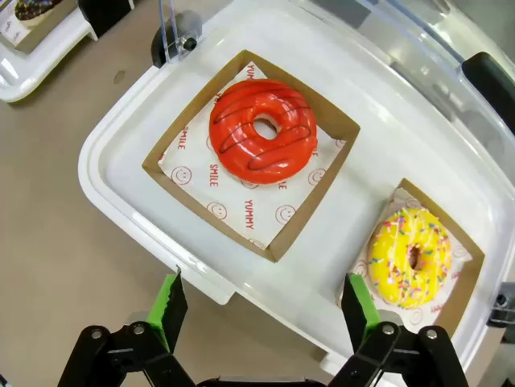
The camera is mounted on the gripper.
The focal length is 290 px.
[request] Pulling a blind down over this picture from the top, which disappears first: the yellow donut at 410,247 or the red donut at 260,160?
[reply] The red donut.
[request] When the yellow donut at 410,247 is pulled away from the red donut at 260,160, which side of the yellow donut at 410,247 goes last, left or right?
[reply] Left.
